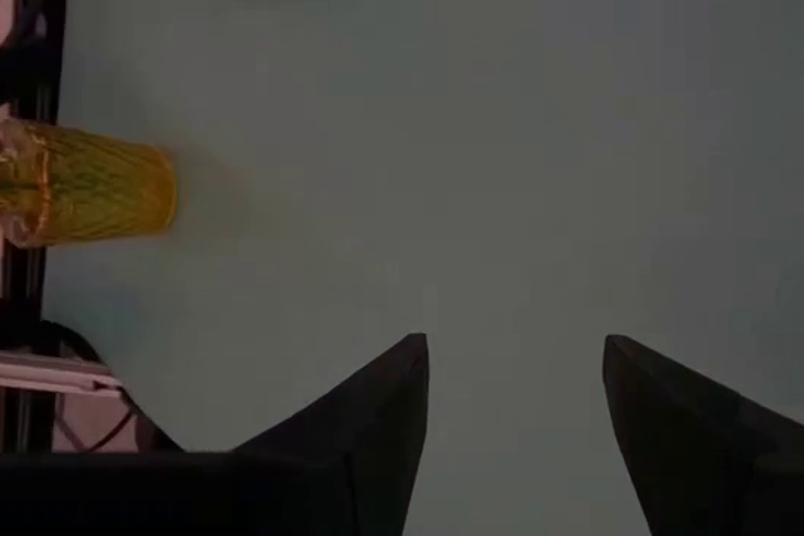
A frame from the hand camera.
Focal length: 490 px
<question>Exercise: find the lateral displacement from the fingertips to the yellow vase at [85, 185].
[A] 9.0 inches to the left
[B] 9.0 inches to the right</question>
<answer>A</answer>
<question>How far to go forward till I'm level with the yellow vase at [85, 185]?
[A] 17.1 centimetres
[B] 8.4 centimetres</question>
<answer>A</answer>
